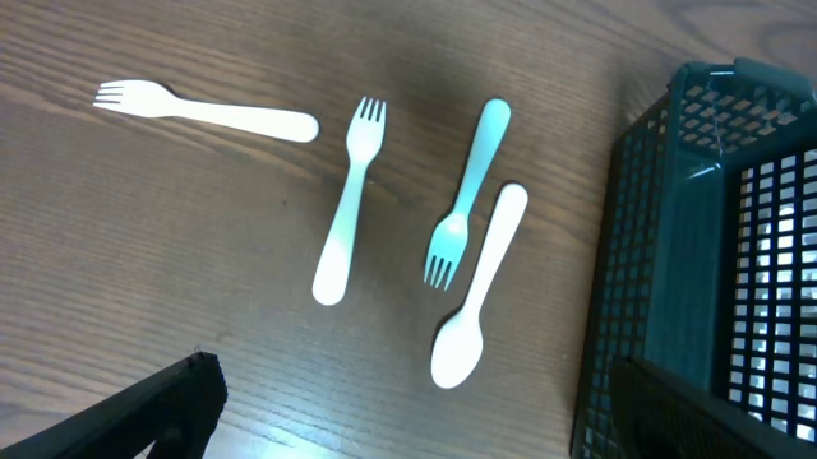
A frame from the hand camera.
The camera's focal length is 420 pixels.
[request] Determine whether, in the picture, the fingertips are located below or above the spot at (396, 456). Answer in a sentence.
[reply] In the picture, the fingertips are above the spot at (396, 456).
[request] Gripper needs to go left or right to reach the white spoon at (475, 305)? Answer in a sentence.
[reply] In the photo, the white spoon at (475, 305) is found to the right of the gripper.
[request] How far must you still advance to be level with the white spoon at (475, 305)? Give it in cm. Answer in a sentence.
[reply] Along where the gripper points, the separation between its tips and the white spoon at (475, 305) is 17.7 cm.
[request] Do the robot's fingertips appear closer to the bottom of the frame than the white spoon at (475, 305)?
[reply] Yes.
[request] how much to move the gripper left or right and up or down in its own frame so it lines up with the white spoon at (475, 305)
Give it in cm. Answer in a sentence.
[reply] In the end effector's frame, pointing the fingers straight at the white spoon at (475, 305) calls for a shift of 4.7 cm to the right and 11.1 cm down.
